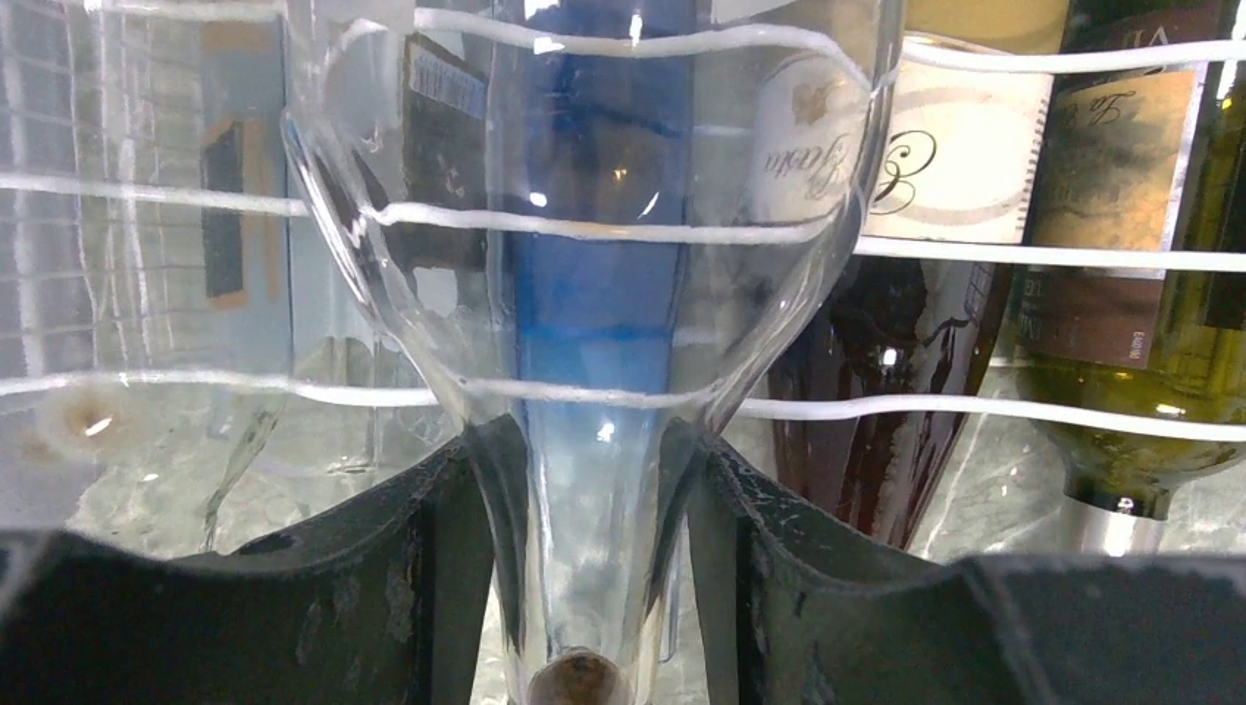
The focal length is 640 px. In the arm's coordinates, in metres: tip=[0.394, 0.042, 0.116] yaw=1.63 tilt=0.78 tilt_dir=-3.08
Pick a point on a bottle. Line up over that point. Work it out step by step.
Bottle: pixel (1130, 334)
Going straight down, the gripper lands at: (595, 430)
Offset right in the image: about 0.158 m
Offset up in the image: about 0.022 m
Image right, in the arm's axes = (cos(yaw), sin(yaw)) = (cos(1.63), sin(1.63)) = (-0.059, 0.998)
Image up, in the arm's axes = (-sin(yaw), cos(yaw)) = (-0.998, -0.059)
Move = offset right * image right + offset up * image up = 0.158 * (-0.059, 0.998) + 0.022 * (-0.998, -0.059) = (-0.031, 0.156) m
Target = tip + move = (0.394, 0.042) + (-0.031, 0.156) = (0.363, 0.198) m
Distance to move = sqrt((-0.031)^2 + 0.156^2) = 0.159 m
Lined up to begin with (within 0.02 m)? 0.159 >= 0.02, so no
